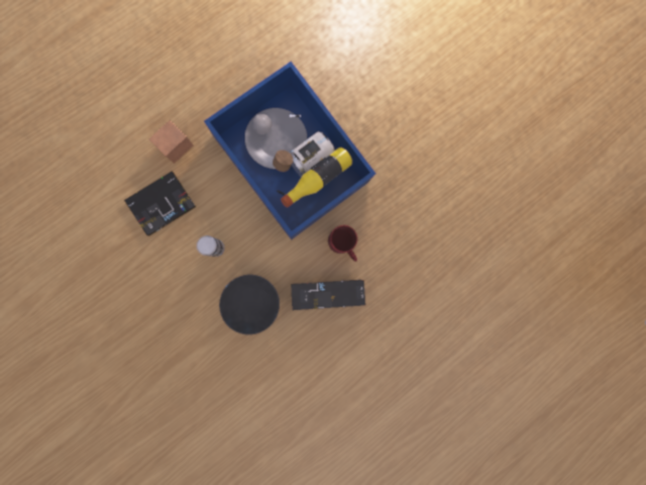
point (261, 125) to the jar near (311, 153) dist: 17 centimeters
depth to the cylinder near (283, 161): 109 centimeters
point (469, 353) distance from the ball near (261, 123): 94 centimeters
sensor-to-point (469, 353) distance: 121 centimeters
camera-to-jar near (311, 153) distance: 111 centimeters
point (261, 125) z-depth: 115 centimeters
